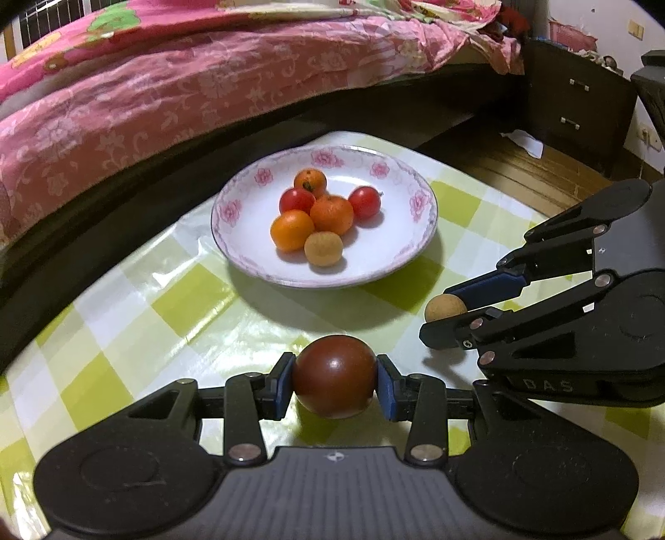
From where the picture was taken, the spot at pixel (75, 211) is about 197 millimeters away.
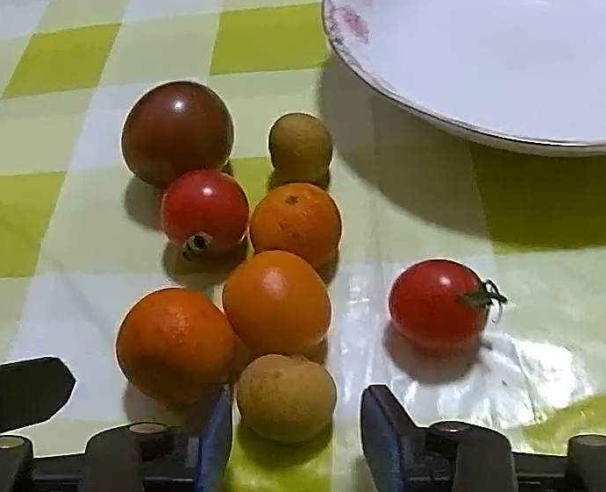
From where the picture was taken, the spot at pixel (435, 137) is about 253 millimeters away.
